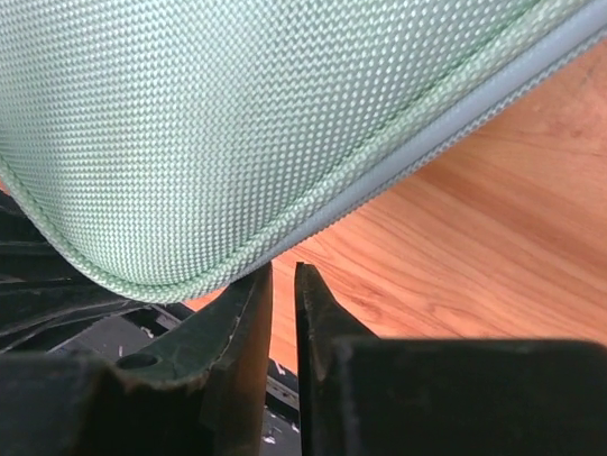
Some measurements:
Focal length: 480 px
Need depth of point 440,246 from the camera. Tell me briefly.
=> The depth is 18.9 cm.
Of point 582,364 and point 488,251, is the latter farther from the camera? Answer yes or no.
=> Yes.
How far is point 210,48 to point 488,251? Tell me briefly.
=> About 13.3 cm.
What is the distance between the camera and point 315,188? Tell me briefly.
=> 9.6 cm from the camera.
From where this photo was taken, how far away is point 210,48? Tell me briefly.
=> 9.3 cm, roughly.
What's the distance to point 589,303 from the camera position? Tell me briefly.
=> 17.5 cm, roughly.
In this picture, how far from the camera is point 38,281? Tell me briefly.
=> Maybe 14.5 cm.
